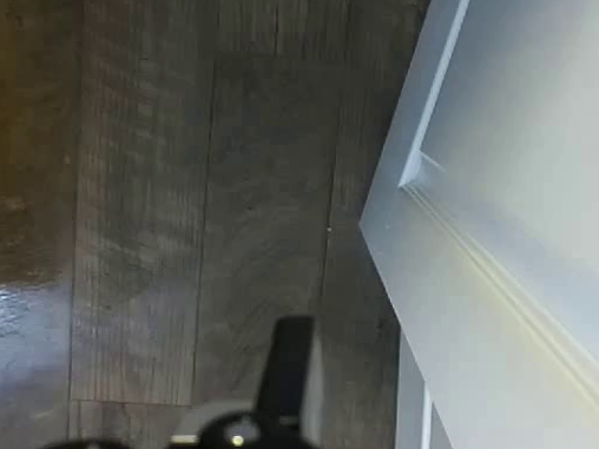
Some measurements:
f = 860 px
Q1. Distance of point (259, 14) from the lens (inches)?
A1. Roughly 41.5 in.

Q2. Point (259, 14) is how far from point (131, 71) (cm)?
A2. Roughly 16.7 cm.

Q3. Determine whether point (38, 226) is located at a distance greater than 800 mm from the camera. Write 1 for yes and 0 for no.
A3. 1

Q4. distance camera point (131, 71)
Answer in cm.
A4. Roughly 106.7 cm.

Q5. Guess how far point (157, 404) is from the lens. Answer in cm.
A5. Roughly 114.1 cm.

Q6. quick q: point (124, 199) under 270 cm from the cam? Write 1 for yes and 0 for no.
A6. 1

